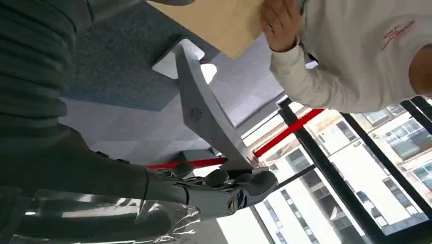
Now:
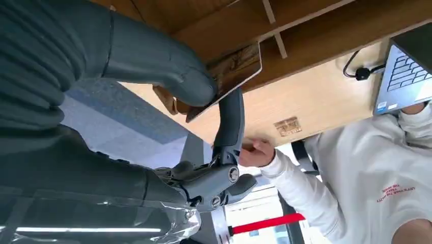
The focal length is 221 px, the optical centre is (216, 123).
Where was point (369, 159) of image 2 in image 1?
[363, 15]
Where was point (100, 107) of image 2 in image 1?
[82, 95]
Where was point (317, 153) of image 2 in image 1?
[311, 36]
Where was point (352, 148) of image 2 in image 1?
[344, 11]
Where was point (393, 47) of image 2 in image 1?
out of view
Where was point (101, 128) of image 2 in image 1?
[94, 118]
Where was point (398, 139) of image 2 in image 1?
out of view
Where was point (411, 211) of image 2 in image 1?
[417, 43]
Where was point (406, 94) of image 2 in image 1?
out of view
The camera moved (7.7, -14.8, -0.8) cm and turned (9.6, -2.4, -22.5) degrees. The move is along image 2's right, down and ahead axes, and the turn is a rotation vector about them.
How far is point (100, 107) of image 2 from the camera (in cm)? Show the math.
Match in image 1: (82, 95)
Lens distortion: small
Corrected for the turn = (82, 95) rotated by (-9.6, 2.4, 22.5) degrees = (110, 86)
Parallax in y = 86 − 107 = -21 px
Pixels from centre = 86 − 123 = -37 px
Depth = (focal length × move down − pixels from centre × move ahead) ÷ parallax = (221 × (-14.8) − (-37) × (-0.8)) ÷ (-21) = (-3270.8 − 29.6) ÷ (-21) = -3300.4 ÷ (-21) = 157.2 cm
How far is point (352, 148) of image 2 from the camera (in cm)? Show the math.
Match in image 1: (344, 11)
Lens distortion: small
Corrected for the turn = (344, 11) rotated by (-9.6, 2.4, 22.5) degrees = (376, 107)
Parallax in y = 107 − 148 = -41 px
Pixels from centre = 107 − 123 = -16 px
Depth = (focal length × move down − pixels from centre × move ahead) ÷ parallax = (221 × (-14.8) − (-16) × (-0.8)) ÷ (-41) = (-3270.8 − 12.8) ÷ (-41) = -3283.6 ÷ (-41) = 80.1 cm
